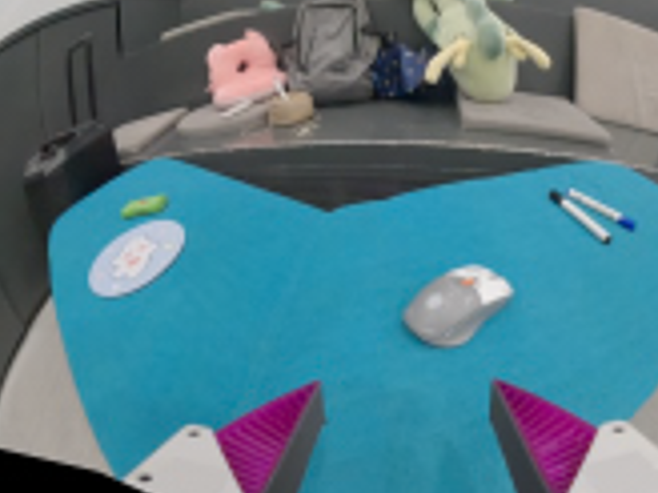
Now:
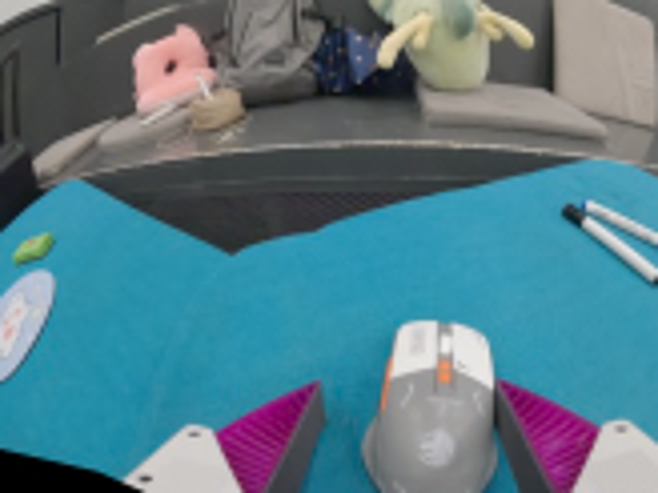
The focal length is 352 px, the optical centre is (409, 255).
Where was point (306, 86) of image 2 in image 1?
[365, 91]
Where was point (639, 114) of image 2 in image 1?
[651, 122]
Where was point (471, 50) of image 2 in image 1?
[501, 68]
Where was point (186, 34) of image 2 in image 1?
[254, 38]
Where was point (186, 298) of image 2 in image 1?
[306, 232]
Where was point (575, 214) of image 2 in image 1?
[556, 196]
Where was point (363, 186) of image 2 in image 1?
[413, 175]
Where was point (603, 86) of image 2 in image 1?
[618, 97]
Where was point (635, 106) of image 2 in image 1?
[647, 115]
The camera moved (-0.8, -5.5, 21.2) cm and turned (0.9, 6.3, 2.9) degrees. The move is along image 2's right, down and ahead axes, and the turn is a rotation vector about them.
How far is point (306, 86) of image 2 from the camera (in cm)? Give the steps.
In image 1: (365, 91)
Lens distortion: too large to triangulate
Depth by eye: about 89.6 cm
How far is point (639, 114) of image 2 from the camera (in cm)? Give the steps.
In image 1: (651, 122)
Lens distortion: too large to triangulate
Depth by eye: about 101.7 cm
